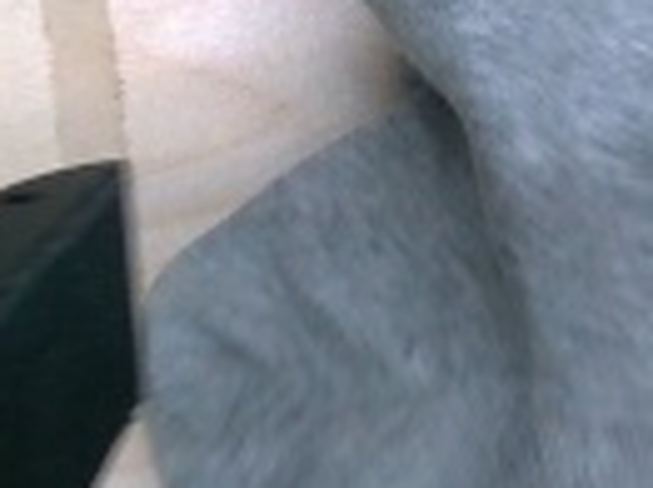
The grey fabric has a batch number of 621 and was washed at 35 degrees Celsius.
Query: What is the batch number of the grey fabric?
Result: 621
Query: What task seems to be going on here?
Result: The gripper seems to be handling or reaching for a piece of grey fabric.
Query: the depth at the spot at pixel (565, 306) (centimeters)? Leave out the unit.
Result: 13.6
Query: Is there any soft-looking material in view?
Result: Yes, there is some soft, fuzzy material in view.
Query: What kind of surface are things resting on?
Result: A pale, light wood-like surface
